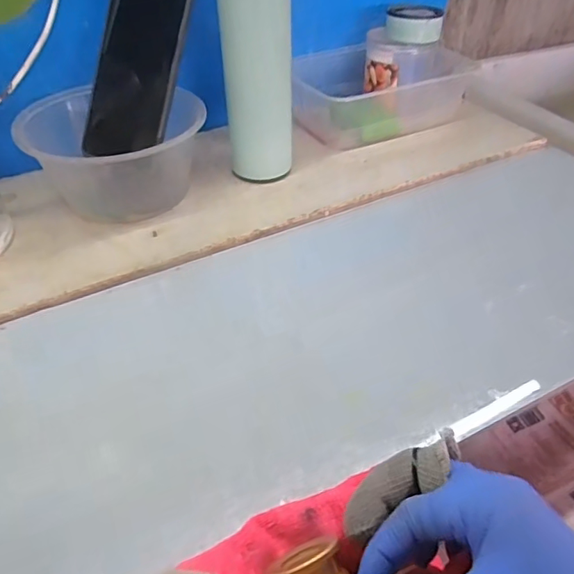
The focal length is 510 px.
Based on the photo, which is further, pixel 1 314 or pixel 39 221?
pixel 39 221

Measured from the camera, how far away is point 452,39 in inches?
28.94

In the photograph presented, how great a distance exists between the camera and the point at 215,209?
19.53 inches

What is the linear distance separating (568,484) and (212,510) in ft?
1.141

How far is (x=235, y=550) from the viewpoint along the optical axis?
242 millimetres

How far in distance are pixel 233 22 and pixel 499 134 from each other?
1.125ft

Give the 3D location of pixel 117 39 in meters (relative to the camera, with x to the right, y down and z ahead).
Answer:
(-0.145, -0.211, 0.435)

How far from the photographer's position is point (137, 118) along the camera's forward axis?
1.531 ft

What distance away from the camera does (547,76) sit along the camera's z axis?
0.852 meters

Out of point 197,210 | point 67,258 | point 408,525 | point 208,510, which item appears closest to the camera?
point 408,525

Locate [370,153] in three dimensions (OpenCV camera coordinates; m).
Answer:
(0.093, -0.148, 0.565)

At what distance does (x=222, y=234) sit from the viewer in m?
0.462

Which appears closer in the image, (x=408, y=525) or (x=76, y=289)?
(x=408, y=525)

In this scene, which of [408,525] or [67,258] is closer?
[408,525]

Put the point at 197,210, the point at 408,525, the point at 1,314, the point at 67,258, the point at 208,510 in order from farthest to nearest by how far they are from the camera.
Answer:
the point at 208,510 → the point at 197,210 → the point at 67,258 → the point at 1,314 → the point at 408,525

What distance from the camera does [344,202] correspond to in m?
0.497

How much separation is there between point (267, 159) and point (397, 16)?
0.764ft

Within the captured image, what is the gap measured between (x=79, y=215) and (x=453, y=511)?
1.334ft

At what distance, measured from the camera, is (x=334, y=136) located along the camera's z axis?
581mm

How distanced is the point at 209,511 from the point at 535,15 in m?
0.853

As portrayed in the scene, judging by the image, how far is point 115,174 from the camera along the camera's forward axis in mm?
453

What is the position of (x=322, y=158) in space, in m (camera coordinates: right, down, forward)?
(0.039, -0.142, 0.560)

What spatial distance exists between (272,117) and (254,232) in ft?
0.401
